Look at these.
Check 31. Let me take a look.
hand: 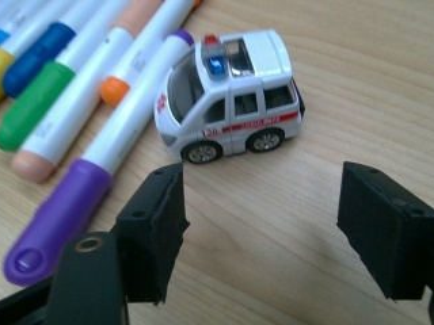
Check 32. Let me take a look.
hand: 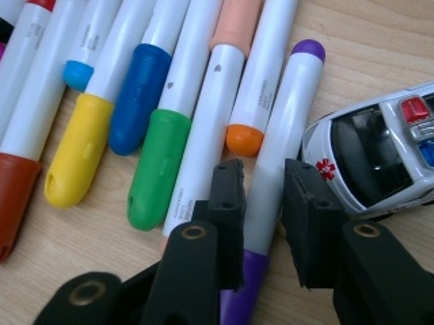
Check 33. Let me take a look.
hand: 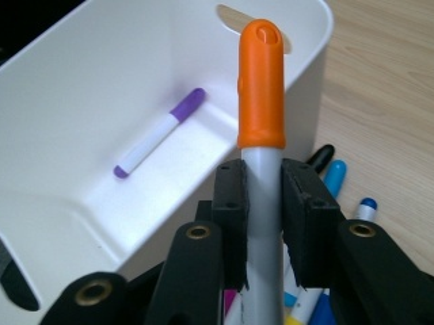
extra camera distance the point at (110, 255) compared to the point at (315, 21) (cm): 10.3
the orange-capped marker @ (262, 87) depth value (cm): 9.3
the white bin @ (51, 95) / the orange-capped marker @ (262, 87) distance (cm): 22.0
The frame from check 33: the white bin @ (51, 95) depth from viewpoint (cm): 25.0
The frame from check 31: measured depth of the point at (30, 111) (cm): 13.5
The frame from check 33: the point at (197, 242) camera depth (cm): 6.5
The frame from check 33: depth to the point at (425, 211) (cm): 23.9
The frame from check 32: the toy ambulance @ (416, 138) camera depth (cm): 7.5
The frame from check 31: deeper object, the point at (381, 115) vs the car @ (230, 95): point at (381, 115)
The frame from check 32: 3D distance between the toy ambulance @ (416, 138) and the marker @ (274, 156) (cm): 4.6
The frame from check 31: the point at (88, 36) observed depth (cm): 15.8
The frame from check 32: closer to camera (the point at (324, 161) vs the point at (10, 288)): point at (324, 161)
